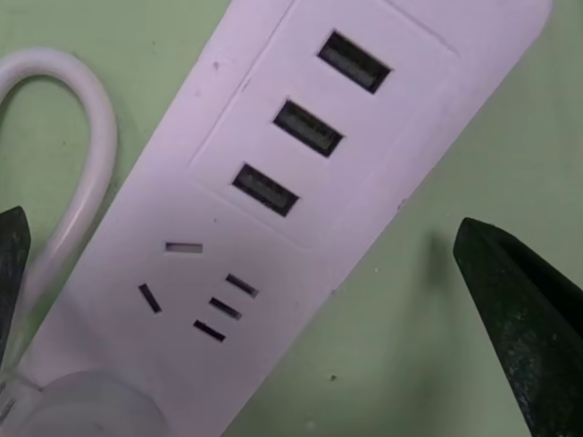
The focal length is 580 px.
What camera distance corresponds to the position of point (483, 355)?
0.522 feet

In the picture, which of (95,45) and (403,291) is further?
(403,291)

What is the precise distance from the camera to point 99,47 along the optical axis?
0.134 m

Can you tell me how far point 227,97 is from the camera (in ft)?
0.351

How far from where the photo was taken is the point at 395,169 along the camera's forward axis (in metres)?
0.113

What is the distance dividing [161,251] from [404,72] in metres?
0.057

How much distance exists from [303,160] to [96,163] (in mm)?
49

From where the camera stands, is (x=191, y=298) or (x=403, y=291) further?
(x=403, y=291)

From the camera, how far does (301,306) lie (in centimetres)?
12.1

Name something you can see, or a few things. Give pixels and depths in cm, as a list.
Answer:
- white power strip [257,218]: 11.4 cm

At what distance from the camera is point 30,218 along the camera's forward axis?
144 millimetres

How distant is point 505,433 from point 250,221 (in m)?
0.103

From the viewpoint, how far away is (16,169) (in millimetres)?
141

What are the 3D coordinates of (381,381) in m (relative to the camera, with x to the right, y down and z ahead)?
(0.024, 0.045, 0.161)

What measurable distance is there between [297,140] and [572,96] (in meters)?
0.070

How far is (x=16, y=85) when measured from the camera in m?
0.135

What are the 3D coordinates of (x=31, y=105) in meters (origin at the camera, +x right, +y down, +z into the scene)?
(-0.064, -0.028, 0.136)

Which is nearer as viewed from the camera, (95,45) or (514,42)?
(514,42)
